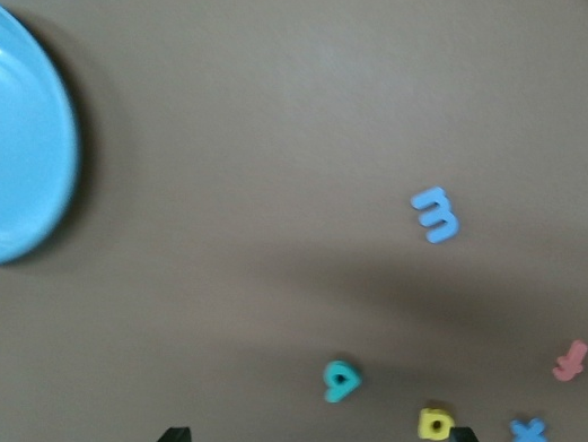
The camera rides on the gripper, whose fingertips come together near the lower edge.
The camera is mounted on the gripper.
offset fingertips→the blue plate seen at <31, 132>, gripper frame, all three axes
=> Left: 9.0 inches / up: 5.9 inches / forward: 6.9 inches.
